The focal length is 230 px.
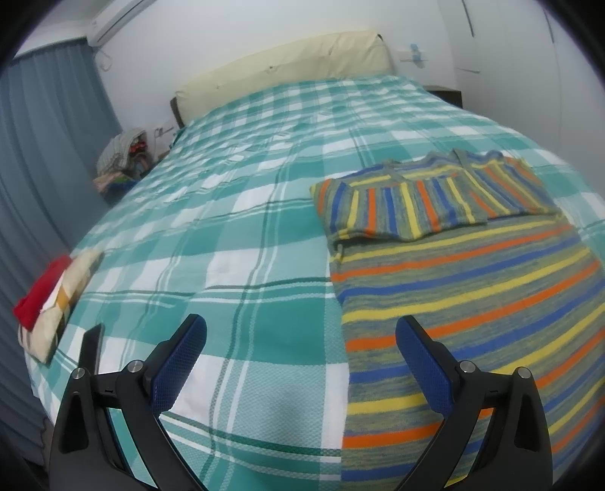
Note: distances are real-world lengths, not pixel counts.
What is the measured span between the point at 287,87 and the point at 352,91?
0.42 metres

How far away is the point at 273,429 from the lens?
137mm

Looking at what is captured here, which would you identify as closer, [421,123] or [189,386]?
[189,386]

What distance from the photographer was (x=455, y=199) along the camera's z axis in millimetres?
261

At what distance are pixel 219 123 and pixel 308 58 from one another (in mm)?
735

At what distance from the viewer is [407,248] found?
23.0 centimetres

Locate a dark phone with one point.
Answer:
[91,348]

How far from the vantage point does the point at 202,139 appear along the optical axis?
123.7 cm

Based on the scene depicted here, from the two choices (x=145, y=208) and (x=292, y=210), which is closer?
(x=292, y=210)

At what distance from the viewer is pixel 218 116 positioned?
1.29 meters

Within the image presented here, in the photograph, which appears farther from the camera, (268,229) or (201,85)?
(201,85)

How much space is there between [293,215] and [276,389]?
9.37 inches

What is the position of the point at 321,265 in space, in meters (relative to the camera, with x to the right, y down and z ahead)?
(0.024, 0.018, 0.254)

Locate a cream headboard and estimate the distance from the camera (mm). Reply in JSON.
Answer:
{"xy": [284, 72], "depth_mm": 1193}

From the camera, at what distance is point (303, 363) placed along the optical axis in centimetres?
17.7

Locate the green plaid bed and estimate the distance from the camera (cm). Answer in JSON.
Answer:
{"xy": [235, 234], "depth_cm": 34.5}

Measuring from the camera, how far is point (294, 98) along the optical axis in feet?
3.81

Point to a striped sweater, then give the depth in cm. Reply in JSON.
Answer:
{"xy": [473, 287], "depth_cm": 16.9}

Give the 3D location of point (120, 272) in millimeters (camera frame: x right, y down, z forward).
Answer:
(-379, 48, 381)

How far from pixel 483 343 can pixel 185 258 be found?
0.39m

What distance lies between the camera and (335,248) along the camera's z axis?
0.856ft
